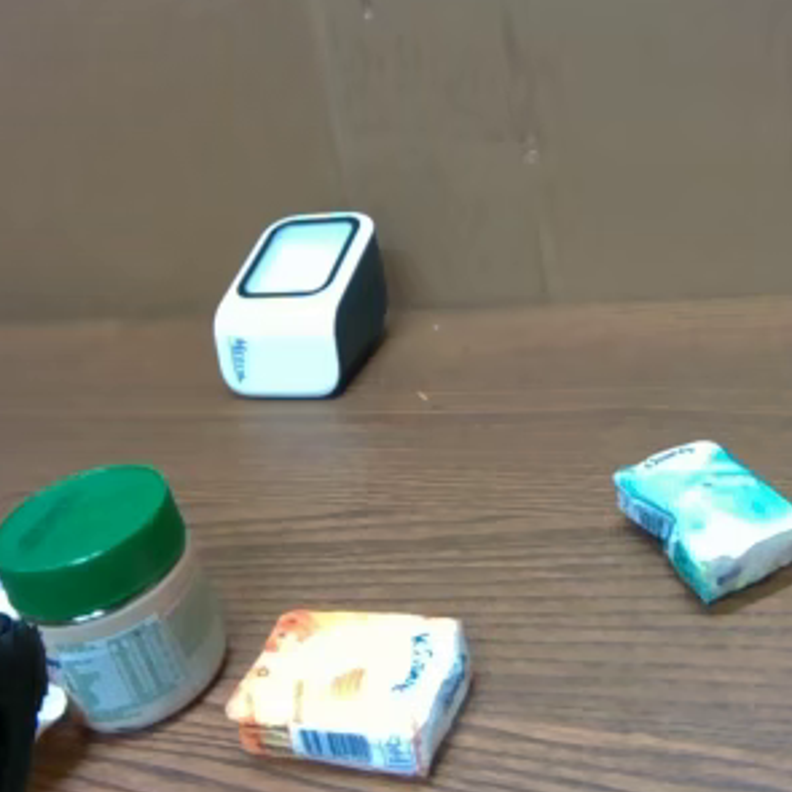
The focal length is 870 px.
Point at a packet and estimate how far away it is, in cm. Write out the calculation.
Pixel: (726, 524)
Edges: (661, 454), (766, 572)
Size in the image = √((766 − 661)² + (572 − 454)²) = 158 px
Actual size ≈ 6.9 cm
Depth = focal length × actual size / size in the image = 870 × 6.9 / 158 = 38.0 cm
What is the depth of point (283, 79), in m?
0.645
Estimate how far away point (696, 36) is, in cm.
55.1
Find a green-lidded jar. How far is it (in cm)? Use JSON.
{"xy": [95, 559], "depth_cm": 30.4}
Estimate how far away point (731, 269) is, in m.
0.612
